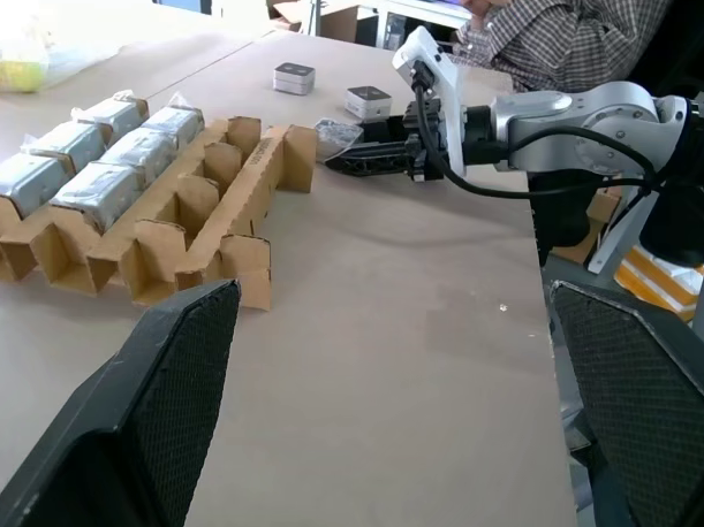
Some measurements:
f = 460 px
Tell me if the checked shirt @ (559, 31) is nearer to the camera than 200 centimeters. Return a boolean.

true

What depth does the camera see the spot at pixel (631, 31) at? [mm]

820 millimeters

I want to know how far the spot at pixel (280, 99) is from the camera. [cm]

49.1 centimeters

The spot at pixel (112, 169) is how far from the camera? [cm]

25.0 centimeters

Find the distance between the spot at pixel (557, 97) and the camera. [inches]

12.8 inches

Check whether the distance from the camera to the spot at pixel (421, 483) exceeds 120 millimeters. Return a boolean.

true

